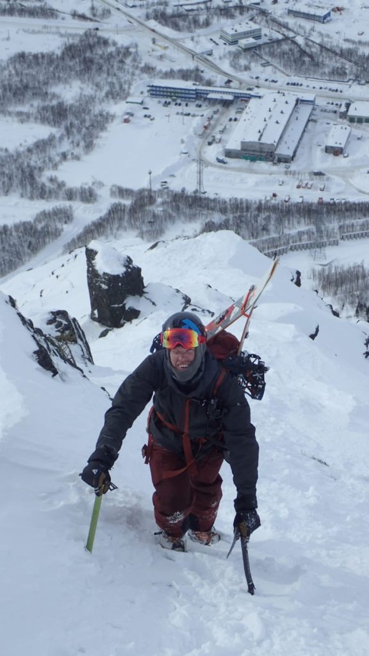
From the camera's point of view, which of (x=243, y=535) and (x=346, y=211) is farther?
(x=346, y=211)

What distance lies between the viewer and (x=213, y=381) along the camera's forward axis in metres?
5.46

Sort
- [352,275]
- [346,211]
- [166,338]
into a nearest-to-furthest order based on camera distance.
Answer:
[166,338], [352,275], [346,211]

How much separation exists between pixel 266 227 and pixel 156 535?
59.9m

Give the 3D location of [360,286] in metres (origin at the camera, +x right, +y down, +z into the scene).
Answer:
(13.70, -3.22, 51.44)

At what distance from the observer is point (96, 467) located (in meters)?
5.43

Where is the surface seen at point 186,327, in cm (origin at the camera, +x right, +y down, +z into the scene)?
(1, -1, 534)

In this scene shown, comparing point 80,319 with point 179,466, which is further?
point 80,319

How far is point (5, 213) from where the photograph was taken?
71875 millimetres

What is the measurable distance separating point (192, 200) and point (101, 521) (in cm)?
6458

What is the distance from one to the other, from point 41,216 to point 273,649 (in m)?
67.3

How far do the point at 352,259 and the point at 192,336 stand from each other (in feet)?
183

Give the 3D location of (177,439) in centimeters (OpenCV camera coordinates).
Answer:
(-6, 99, 582)

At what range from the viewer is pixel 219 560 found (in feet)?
20.1

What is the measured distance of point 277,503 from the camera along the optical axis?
28.8 feet

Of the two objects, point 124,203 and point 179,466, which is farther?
point 124,203

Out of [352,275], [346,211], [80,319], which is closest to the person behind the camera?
[80,319]

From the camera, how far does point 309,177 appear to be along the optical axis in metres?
75.6

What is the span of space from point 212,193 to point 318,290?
80.1 ft

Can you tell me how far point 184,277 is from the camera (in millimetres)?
31656

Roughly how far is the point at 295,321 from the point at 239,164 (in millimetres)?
60890

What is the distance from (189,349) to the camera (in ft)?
17.3

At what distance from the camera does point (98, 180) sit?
76.9 meters
